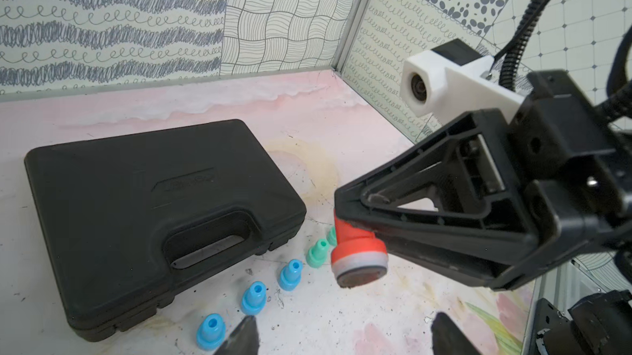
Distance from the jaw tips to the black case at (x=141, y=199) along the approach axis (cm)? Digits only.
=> 17.1
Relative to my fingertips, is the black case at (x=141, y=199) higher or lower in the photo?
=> higher
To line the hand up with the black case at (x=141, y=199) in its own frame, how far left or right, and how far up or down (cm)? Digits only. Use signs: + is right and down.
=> (-20.6, 5.4)
